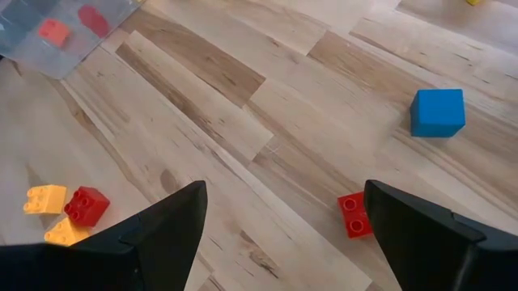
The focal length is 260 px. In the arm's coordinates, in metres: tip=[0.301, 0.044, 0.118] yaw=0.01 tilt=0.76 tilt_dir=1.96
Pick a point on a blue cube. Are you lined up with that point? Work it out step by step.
Blue cube: at (438, 112)
Going straight down, the gripper lands at: (325, 214)
Gap right in the image ≈ 0.092 m
Gap up in the image ≈ 0.069 m
Image right, in the arm's axes = (cos(yaw), sin(yaw)) = (cos(0.01), sin(0.01)) = (1.000, 0.010)
Image up, in the arm's axes = (-sin(yaw), cos(yaw)) = (-0.010, 1.000)
Move = gap right × image right + gap up × image up = 0.092 × (1.000, 0.010) + 0.069 × (-0.010, 1.000) = (0.091, 0.070) m
Goal = tip + move = (0.301, 0.044) + (0.091, 0.070) = (0.392, 0.114) m
Length of the move = √(0.091² + 0.070²) = 0.115 m
Lined up (within 0.02 m)? 0.115 ≥ 0.02, so no
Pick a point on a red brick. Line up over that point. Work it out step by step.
Red brick: at (353, 214)
Going straight down, the gripper lands at: (325, 214)
Gap right in the image ≈ 0.023 m
Gap up in the image ≈ -0.003 m
Image right, in the arm's axes = (cos(yaw), sin(yaw)) = (cos(0.01), sin(0.01)) = (1.000, 0.010)
Image up, in the arm's axes = (-sin(yaw), cos(yaw)) = (-0.010, 1.000)
Move = gap right × image right + gap up × image up = 0.023 × (1.000, 0.010) + (-0.003) × (-0.010, 1.000) = (0.023, -0.003) m
Goal = tip + move = (0.301, 0.044) + (0.023, -0.003) = (0.324, 0.041) m
Length of the move = √(0.023² + (-0.003)²) = 0.023 m
Already lined up (within 0.02 m)? 0.023 ≥ 0.02, so no
